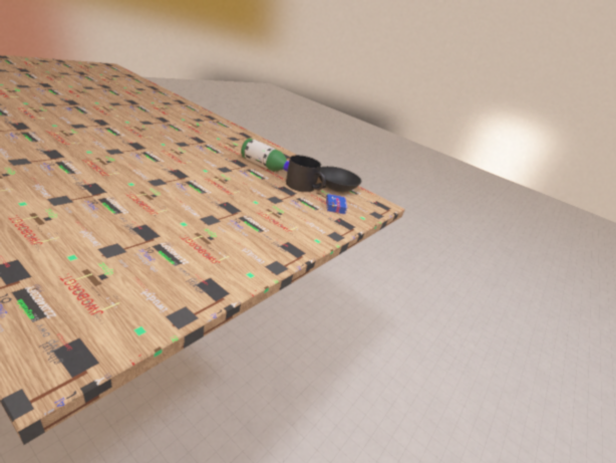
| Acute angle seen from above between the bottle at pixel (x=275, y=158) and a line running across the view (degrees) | 33° |
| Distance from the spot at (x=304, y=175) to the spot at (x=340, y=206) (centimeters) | 13 cm |
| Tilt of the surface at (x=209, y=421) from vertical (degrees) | 90° |
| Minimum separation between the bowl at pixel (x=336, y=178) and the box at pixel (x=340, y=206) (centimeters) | 4 cm |
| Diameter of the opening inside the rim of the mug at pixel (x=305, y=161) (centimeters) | 9 cm |
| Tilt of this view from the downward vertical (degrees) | 60° |
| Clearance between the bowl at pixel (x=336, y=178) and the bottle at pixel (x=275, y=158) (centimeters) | 7 cm |
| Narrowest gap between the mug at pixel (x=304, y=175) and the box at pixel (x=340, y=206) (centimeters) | 2 cm |
